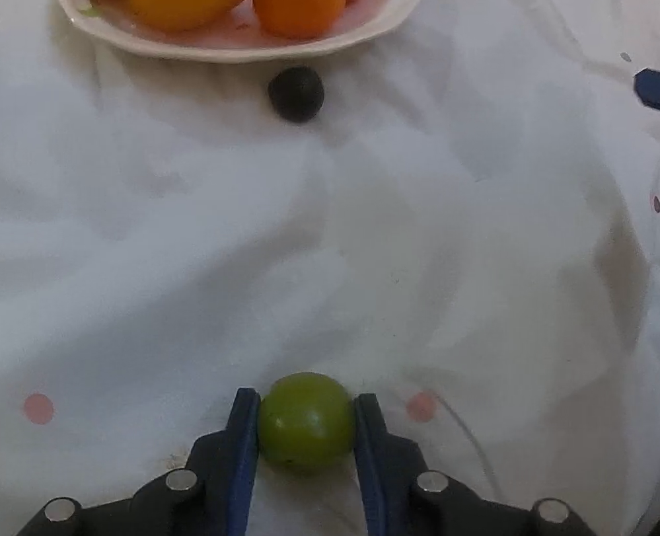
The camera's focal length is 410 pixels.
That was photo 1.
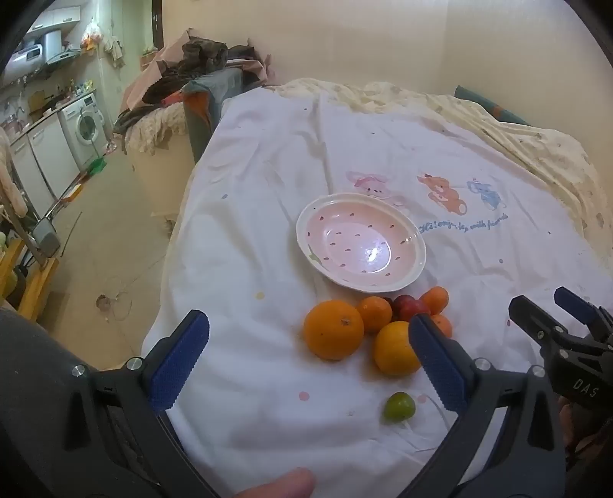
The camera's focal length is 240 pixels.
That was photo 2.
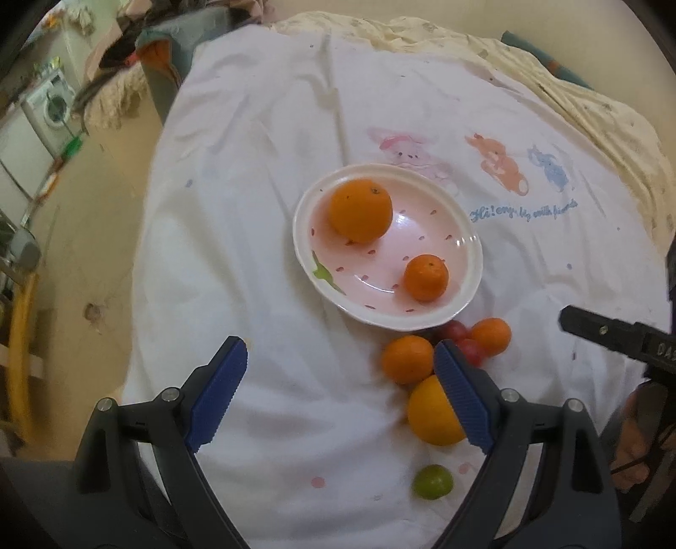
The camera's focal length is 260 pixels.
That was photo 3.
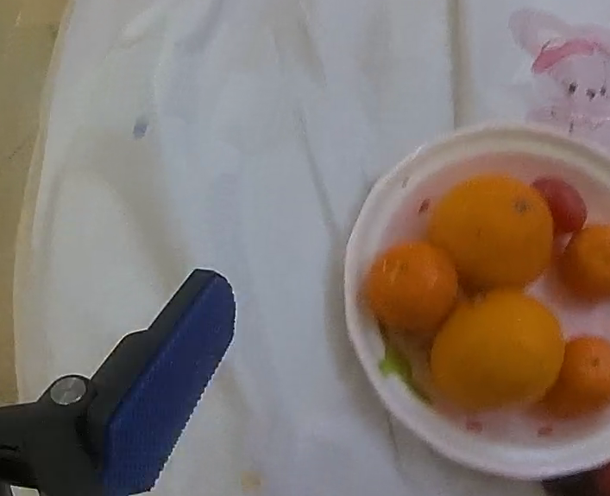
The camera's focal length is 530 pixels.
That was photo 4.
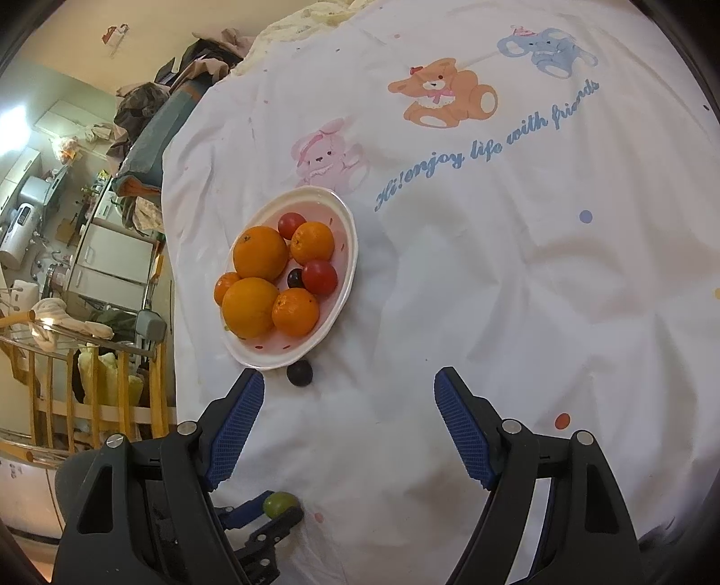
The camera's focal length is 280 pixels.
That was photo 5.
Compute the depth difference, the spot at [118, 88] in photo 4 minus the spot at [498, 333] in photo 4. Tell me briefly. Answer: 7 cm farther.
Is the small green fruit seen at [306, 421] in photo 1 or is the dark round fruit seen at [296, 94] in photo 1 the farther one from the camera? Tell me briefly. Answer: The farther one is the dark round fruit.
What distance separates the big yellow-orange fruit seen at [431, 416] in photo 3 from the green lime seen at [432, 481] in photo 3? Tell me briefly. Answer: ~6 cm
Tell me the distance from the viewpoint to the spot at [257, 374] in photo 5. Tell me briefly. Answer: 11 cm.
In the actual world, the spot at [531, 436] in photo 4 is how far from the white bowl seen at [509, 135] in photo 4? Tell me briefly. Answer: Just about 17 cm.
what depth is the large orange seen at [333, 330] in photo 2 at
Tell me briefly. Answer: Maybe 22 cm.
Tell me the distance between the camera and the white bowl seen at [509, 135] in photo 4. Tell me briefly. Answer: It's 29 cm away.
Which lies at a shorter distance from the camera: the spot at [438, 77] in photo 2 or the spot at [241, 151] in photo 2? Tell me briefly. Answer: The spot at [241, 151] in photo 2, I think.
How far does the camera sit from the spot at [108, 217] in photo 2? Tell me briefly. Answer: The spot at [108, 217] in photo 2 sits about 108 cm away.
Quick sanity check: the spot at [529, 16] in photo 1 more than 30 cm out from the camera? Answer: No.
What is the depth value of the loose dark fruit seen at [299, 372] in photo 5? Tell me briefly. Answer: Close to 24 cm.
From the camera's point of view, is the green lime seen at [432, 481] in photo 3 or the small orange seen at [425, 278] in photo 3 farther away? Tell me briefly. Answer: The small orange, by depth.
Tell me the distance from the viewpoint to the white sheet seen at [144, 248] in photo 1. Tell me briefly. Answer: 13 cm from the camera.
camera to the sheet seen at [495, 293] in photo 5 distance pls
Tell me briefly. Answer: About 16 cm from the camera.
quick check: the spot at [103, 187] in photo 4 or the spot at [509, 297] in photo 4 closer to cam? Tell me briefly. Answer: Pretty sure it's the spot at [509, 297] in photo 4.
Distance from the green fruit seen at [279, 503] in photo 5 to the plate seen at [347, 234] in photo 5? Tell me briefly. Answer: Just about 25 cm.
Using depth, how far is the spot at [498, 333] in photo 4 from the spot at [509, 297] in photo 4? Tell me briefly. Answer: That's roughly 2 cm.
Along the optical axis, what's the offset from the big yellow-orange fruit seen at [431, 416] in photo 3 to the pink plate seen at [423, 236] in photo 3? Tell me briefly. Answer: It's 12 cm deeper.
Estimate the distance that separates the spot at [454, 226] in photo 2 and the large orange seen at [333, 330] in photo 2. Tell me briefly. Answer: About 32 cm.
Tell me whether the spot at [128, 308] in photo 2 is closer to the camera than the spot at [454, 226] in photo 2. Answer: No.
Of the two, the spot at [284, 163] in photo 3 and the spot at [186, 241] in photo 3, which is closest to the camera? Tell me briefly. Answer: the spot at [186, 241] in photo 3
